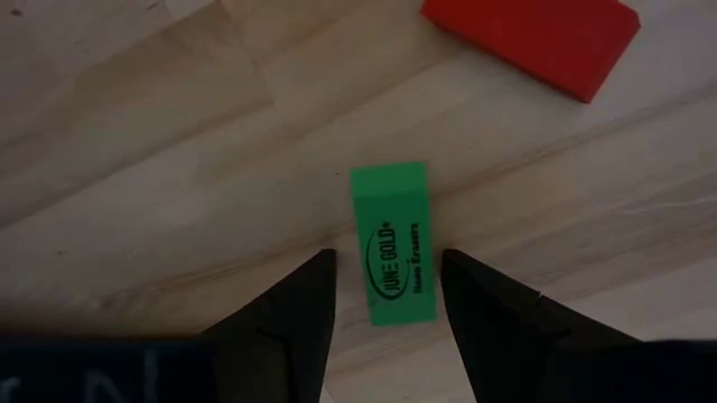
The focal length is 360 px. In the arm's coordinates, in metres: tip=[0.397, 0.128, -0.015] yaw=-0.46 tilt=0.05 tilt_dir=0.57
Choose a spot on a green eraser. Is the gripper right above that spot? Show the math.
Green eraser: pixel (393, 243)
Going straight down, the gripper lands at: (394, 268)
Offset right in the picture ≈ -0.001 m
Offset up in the picture ≈ 0.011 m
Picture right, in the arm's axes = (cos(yaw), sin(yaw)) = (cos(-0.46), sin(-0.46)) = (0.896, -0.444)
Picture up, in the arm's axes = (-sin(yaw), cos(yaw)) = (0.444, 0.896)
Move = offset right × picture right + offset up × picture up = -0.001 × (0.896, -0.444) + 0.011 × (0.444, 0.896) = (0.004, 0.010) m
New position = tip + move = (0.397, 0.128) + (0.004, 0.010) = (0.401, 0.138) m
Length of the move = √(0.004² + 0.010²) = 0.011 m
Lined up (within 0.02 m)? 0.011 < 0.02, so yes
